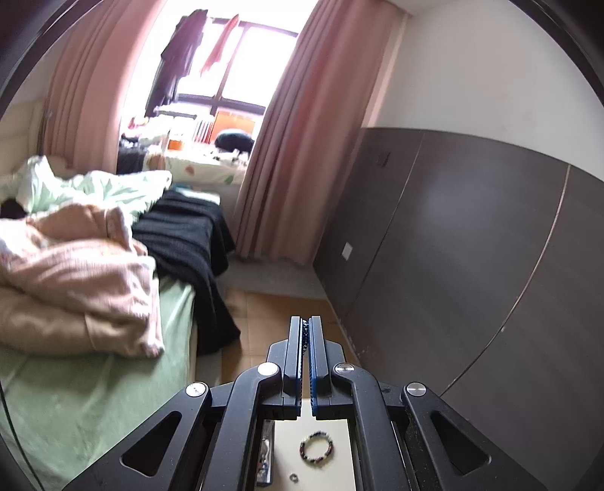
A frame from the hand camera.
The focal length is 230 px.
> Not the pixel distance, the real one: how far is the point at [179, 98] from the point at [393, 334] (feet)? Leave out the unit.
9.0
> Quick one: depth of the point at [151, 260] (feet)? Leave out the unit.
1.7
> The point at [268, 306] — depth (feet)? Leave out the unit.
4.4
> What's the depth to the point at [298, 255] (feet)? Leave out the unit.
5.8
